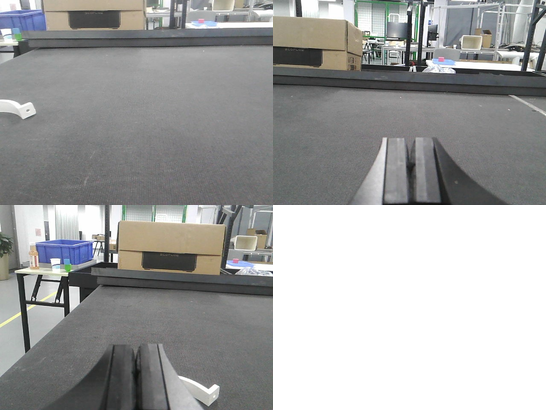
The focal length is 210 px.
Tell me the distance between the point at [249, 373] and the side desk at [39, 271]. In centimeters, please. -> 135.5 cm
Looking at this photo, what's the depth of the blue bin at [64, 251] in centimeters? -> 150.8 cm
Next, the distance between the blue bin at [64, 251] and the point at [77, 392]. In centimeters, please. -> 155.2 cm
For this image, determine the depth of the side desk at [39, 271]. In centimeters, please. -> 140.8 cm
